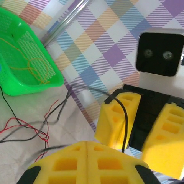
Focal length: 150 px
Operator: Relative to the camera, is the spot at (98, 157) nearer than the spot at (105, 54)?
Robot: Yes
Operator: The spot at (80, 53) is how far from the camera?
Robot: 0.86 metres
Operator: Guess how far the spot at (117, 107) is from the lens.
Robot: 0.13 metres
Operator: What depth would a depth sensor at the camera report for the spot at (21, 77)?
Robot: 0.56 metres
Operator: How far does the camera sit from the spot at (80, 14)?
Robot: 0.84 metres
Operator: Tell me the distance from the camera to the spot at (86, 70).
Robot: 0.85 metres
